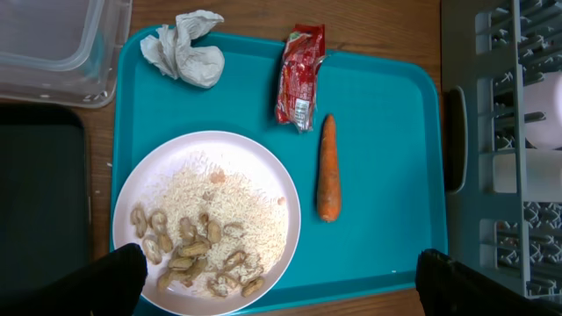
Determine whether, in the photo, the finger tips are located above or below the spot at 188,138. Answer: below
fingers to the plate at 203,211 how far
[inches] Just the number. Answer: 8.5
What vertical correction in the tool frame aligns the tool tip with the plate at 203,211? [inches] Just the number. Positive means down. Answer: 4.2
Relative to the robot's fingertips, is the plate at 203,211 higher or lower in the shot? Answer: higher
